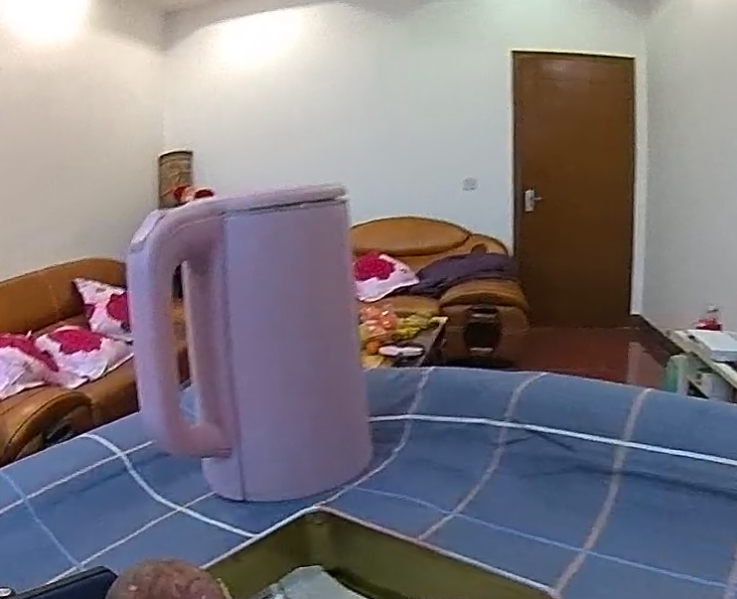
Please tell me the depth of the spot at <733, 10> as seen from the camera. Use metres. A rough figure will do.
2.37 metres.
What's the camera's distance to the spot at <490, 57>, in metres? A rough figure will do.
4.14 metres.
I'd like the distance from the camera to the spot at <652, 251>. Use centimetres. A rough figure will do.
392 centimetres.
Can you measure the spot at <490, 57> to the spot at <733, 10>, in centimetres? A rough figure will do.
198 centimetres.
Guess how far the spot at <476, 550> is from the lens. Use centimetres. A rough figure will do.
32 centimetres.
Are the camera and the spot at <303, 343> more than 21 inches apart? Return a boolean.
False
